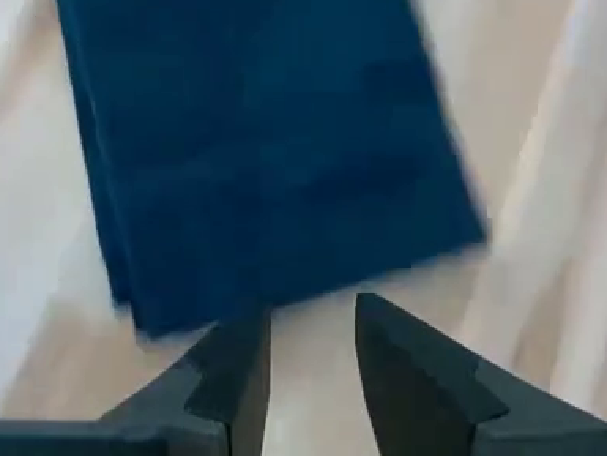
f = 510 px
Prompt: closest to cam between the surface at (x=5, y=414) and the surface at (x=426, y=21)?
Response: the surface at (x=5, y=414)

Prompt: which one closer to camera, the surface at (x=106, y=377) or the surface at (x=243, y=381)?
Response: the surface at (x=243, y=381)

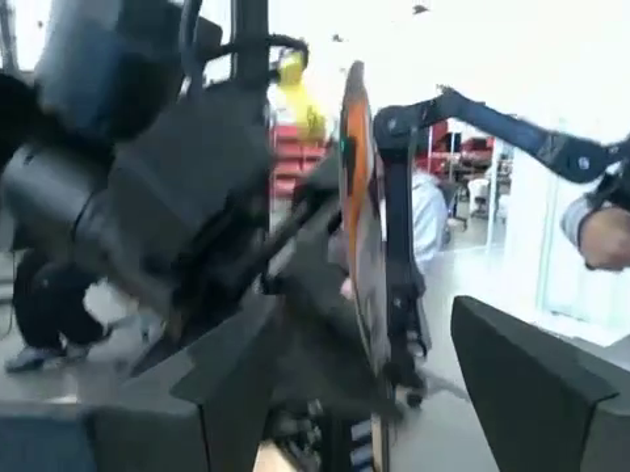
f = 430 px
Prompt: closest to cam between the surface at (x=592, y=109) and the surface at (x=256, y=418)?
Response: the surface at (x=256, y=418)

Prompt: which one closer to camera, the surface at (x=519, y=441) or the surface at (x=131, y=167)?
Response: the surface at (x=519, y=441)

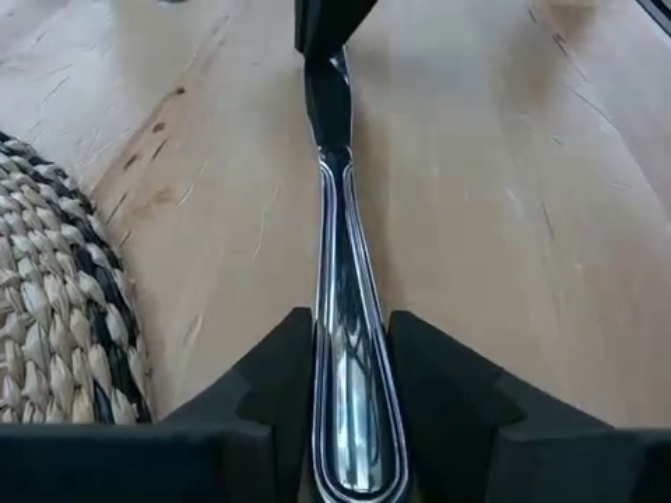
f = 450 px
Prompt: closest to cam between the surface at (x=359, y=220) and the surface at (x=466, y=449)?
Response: the surface at (x=466, y=449)

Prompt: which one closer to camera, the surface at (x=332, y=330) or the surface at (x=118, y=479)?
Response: the surface at (x=118, y=479)

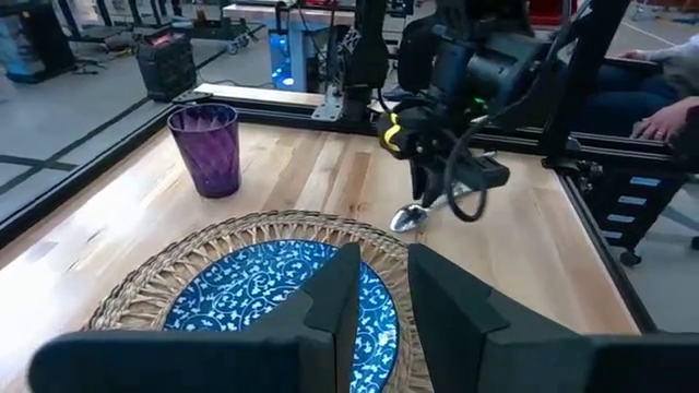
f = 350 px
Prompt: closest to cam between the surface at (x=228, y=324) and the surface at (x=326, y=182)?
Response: the surface at (x=228, y=324)

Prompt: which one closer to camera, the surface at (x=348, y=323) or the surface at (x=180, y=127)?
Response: the surface at (x=348, y=323)

